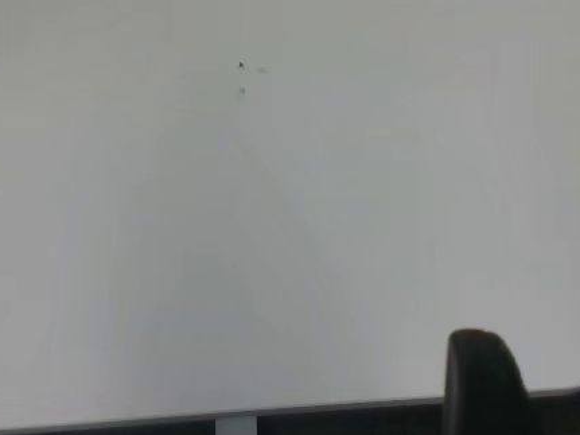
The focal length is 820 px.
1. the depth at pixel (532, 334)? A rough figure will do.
about 0.47 m
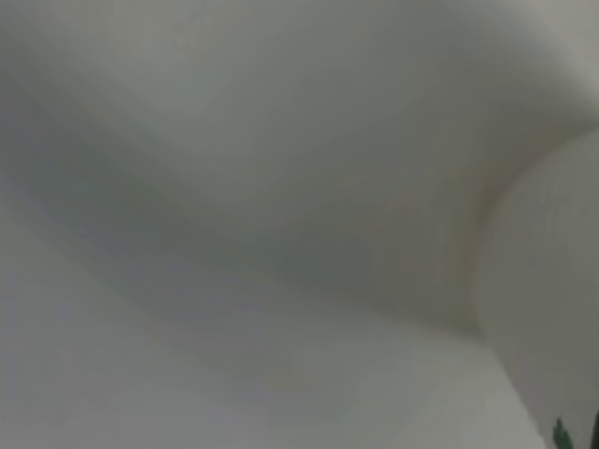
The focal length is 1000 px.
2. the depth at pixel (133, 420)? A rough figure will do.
about 0.21 m
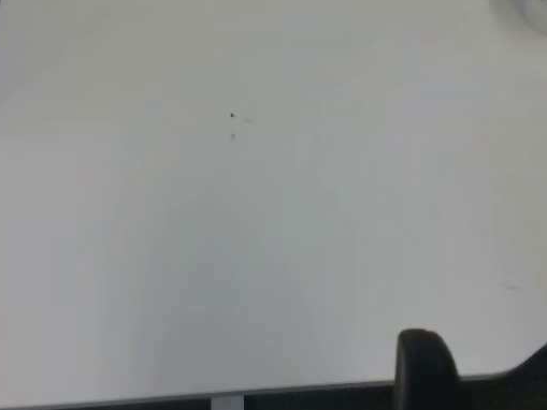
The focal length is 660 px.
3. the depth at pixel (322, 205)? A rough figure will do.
about 0.52 m
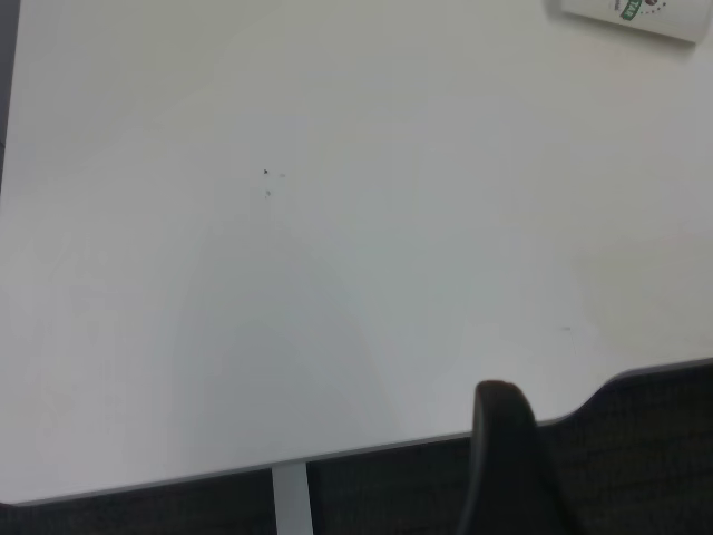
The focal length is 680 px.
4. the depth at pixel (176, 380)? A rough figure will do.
about 0.49 m
